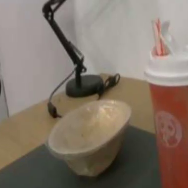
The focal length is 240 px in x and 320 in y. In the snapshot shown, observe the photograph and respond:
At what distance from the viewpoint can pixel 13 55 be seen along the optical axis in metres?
1.163

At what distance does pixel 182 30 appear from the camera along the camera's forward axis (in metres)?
0.775

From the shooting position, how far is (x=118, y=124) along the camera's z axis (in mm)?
534

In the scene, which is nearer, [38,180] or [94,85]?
[38,180]

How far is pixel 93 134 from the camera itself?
0.552 m

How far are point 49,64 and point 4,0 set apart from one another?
30.4cm

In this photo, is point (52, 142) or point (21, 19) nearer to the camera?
point (52, 142)

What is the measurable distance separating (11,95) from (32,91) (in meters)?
0.111

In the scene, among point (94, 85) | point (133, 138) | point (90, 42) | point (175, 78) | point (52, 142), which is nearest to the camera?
point (175, 78)

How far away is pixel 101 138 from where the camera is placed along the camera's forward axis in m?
0.539

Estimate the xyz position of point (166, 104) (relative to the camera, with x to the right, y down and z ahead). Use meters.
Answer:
(0.087, 0.009, 0.297)

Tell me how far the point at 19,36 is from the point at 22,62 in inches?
3.70

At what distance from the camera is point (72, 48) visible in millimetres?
925

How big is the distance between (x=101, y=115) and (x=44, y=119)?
245 mm

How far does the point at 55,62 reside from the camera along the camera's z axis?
1.203 metres

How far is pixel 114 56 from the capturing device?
3.356ft

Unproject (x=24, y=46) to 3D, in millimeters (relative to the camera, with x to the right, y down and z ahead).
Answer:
(-340, -174, 1159)
